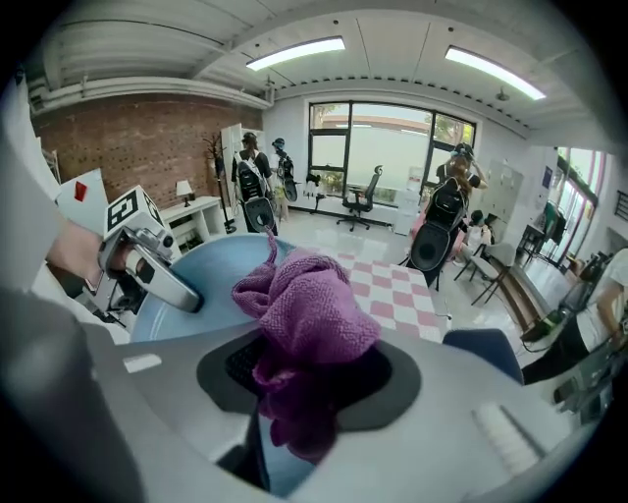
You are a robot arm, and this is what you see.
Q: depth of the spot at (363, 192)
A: 9.1 feet
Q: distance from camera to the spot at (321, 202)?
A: 11.6 feet
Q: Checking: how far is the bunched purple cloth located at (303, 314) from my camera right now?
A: 0.2 feet
